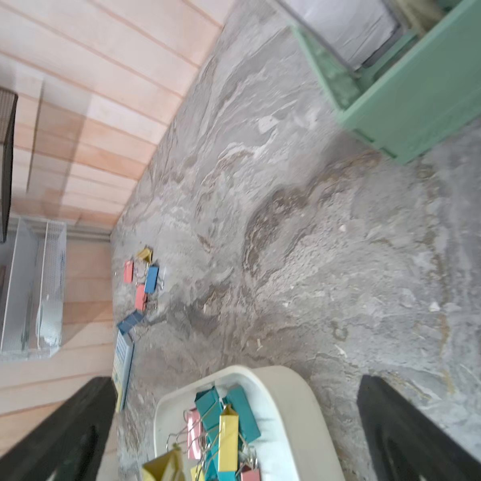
(1) What is the forward (approach-axis) distance from the jaw tips to the pink clip @ x=193, y=421?
Solution: 15.3 cm along the approach axis.
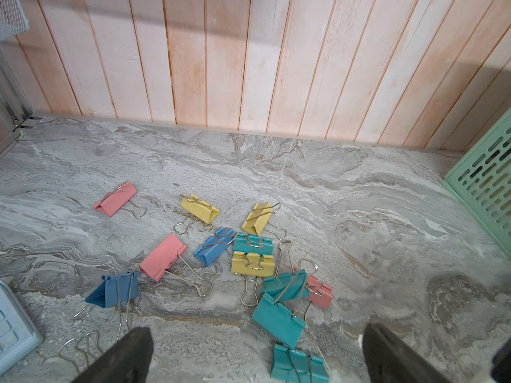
(2) What is the forward (approach-axis) distance from the jaw tips to the yellow binder clip @ x=253, y=226?
Solution: 19.7 cm along the approach axis.
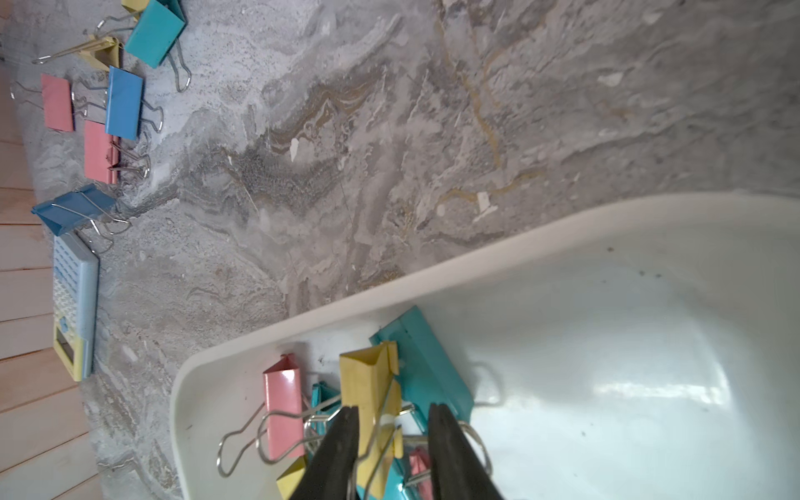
(3) What is the forward (approach-axis) distance from the jaw tips to the teal binder clip @ x=162, y=21?
Solution: 18.2 cm along the approach axis.
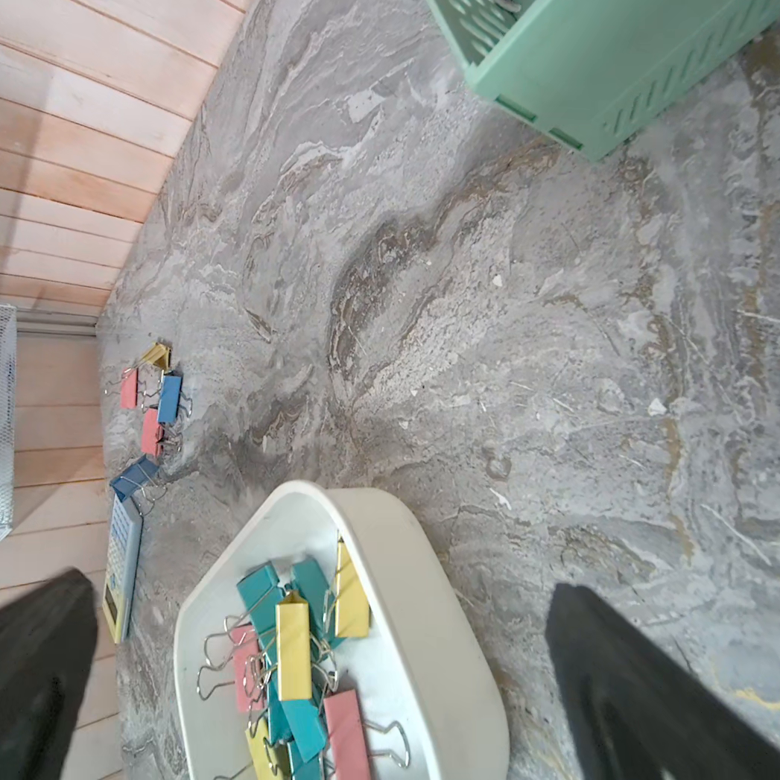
(4) What is the forward (approach-axis) distance from the jaw tips to the pink clip @ x=340, y=707?
Solution: 11.2 cm along the approach axis.
